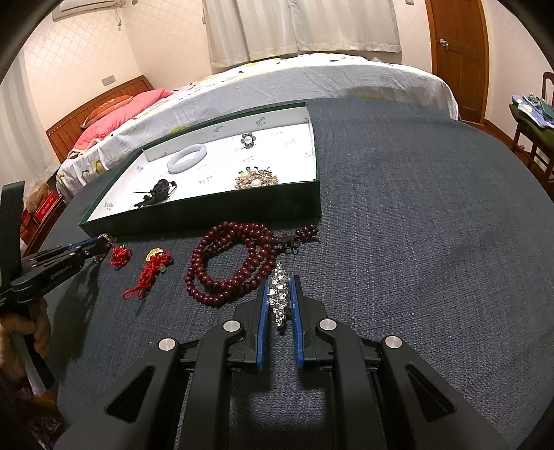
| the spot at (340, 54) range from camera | 119.8 centimetres. |
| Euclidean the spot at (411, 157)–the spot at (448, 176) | 4.9 centimetres. |
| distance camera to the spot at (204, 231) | 18.2 centimetres. |
